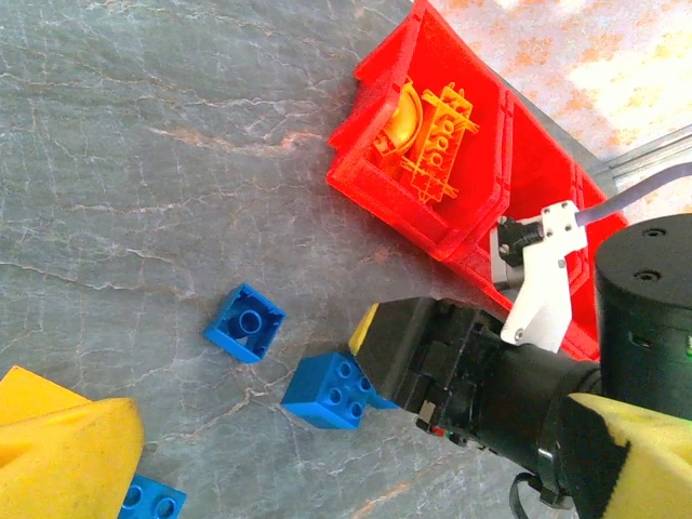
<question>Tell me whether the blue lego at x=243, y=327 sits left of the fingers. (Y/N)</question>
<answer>Y</answer>
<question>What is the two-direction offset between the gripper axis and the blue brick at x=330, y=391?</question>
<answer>left: 0.8 centimetres / down: 9.1 centimetres</answer>
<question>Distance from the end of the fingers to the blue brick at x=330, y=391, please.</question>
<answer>13.9 centimetres</answer>
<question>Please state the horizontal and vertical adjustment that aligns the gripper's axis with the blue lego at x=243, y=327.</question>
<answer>left: 5.8 centimetres / down: 6.6 centimetres</answer>
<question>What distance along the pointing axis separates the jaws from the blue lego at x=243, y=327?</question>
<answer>13.0 centimetres</answer>
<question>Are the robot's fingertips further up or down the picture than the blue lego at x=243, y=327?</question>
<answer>down</answer>
